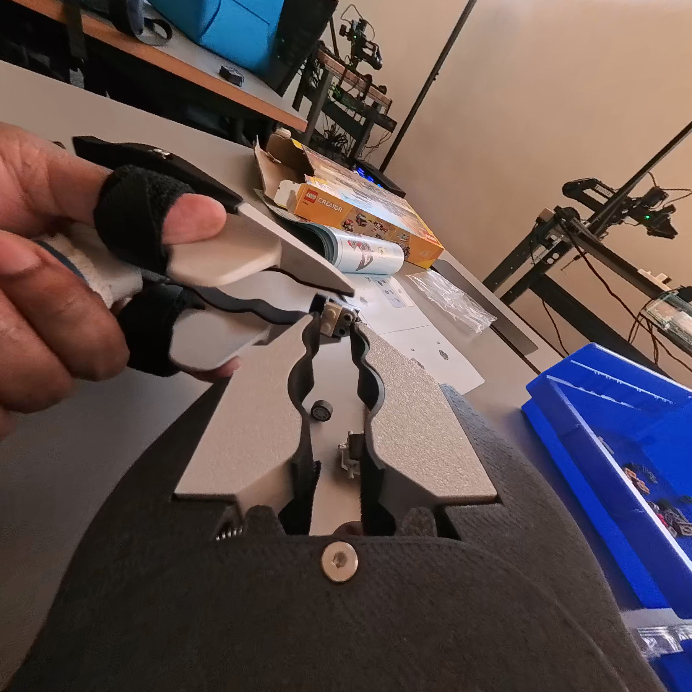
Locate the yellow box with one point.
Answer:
(366, 226)

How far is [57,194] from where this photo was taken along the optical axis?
10.1 centimetres

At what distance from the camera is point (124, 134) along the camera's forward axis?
35.1 cm

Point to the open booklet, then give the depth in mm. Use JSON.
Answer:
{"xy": [371, 254], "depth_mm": 376}

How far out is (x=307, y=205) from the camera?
42.5 centimetres

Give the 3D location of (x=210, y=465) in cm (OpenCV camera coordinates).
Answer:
(-3.1, 2.7, 6.8)

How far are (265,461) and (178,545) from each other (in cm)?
2.2

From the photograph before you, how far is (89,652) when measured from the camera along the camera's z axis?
0.040m

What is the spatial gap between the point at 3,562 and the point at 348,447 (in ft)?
0.489

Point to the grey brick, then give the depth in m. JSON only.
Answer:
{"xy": [336, 321], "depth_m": 0.152}

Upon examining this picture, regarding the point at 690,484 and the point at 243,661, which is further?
the point at 690,484

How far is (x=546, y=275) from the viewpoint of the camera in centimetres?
203.5

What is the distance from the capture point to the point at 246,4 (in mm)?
1010

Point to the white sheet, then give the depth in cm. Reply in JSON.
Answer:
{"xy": [423, 338], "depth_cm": 37.0}

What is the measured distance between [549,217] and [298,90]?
2.848 meters

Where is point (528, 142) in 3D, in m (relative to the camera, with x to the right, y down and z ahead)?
(1.341, -1.488, 2.317)

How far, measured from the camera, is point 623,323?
2.000 meters

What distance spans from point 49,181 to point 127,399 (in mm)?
103

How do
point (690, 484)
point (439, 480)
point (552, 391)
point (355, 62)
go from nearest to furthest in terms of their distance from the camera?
1. point (439, 480)
2. point (552, 391)
3. point (690, 484)
4. point (355, 62)

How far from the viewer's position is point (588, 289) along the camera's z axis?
6.813 ft

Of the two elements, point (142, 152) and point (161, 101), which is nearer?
point (142, 152)

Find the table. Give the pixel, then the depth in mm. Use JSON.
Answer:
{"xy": [72, 114], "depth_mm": 326}
